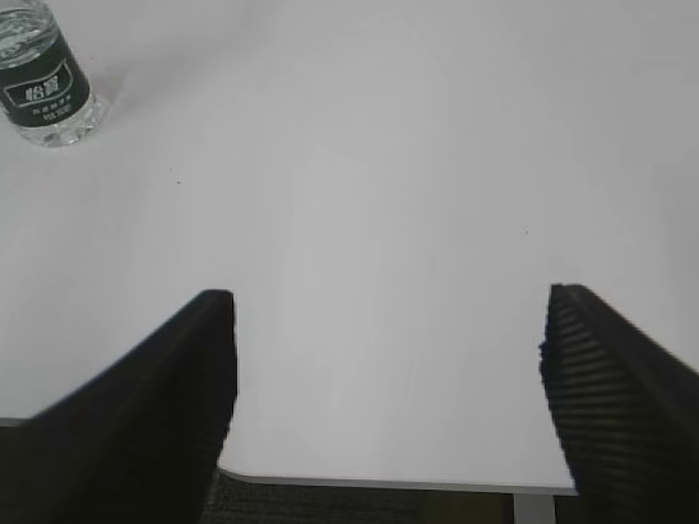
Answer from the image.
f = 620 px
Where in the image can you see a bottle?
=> (x=36, y=66)
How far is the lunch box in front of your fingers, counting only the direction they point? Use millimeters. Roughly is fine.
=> I don't see the lunch box anywhere in the frame.
